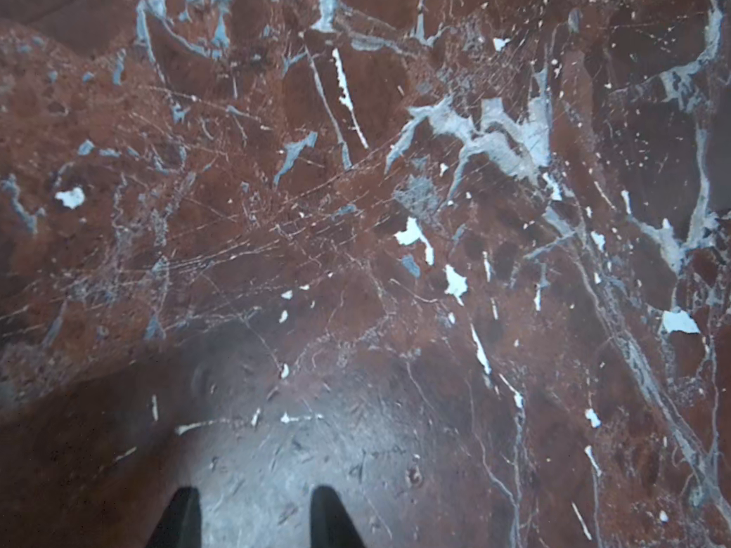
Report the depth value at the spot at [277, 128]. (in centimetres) 14.1 centimetres
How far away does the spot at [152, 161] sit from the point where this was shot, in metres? 0.117 metres
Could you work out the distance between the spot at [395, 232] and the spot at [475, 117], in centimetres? 5.8 centimetres
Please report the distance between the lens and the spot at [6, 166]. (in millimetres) 96 millimetres
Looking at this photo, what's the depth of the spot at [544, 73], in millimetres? 216 millimetres
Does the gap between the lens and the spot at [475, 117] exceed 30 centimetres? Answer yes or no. No
